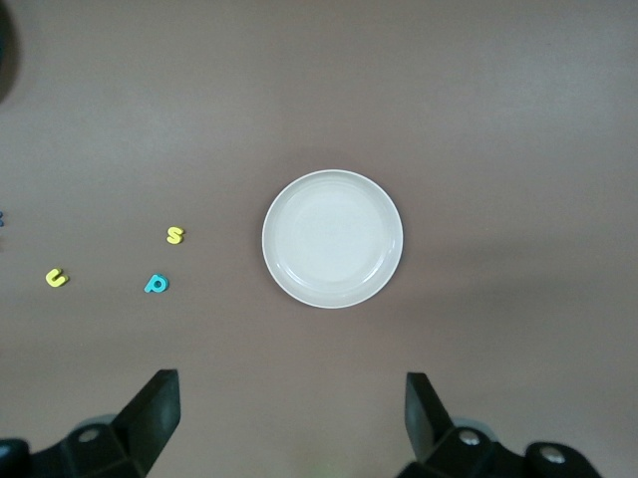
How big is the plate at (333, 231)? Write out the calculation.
Real size ≈ 19.7 cm
Edges: (262, 239), (402, 239)
Size in the image = 402 - 262 = 140 px
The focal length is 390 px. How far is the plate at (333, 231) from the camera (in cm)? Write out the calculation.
Depth = focal length * real size / size in the image = 390 * 19.7 / 140 = 54.9 cm
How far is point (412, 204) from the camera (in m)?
0.559
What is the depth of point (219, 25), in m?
0.516
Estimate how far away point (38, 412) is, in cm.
60.5
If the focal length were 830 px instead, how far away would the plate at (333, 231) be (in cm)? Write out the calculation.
Depth = focal length * real size / size in the image = 830 * 19.7 / 140 = 116.8 cm
